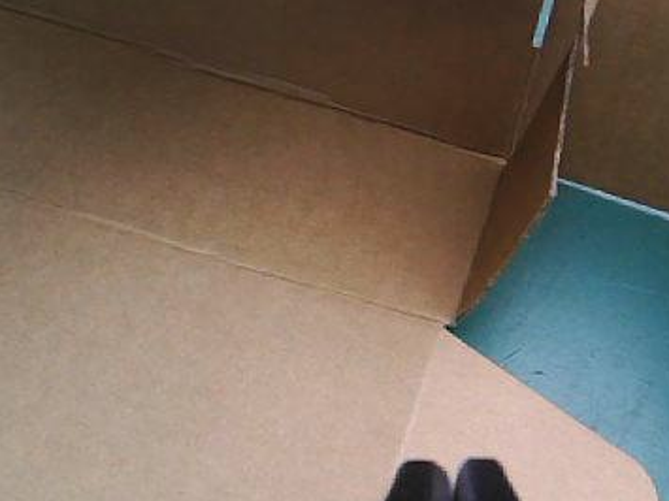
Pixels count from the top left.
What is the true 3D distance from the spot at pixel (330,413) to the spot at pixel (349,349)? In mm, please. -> 27
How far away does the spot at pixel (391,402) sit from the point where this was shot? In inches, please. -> 13.8
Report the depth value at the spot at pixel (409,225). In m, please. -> 0.388
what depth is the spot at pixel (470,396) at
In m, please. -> 0.358
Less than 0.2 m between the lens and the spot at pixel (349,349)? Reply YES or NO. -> NO.
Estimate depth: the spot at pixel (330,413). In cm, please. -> 34.7
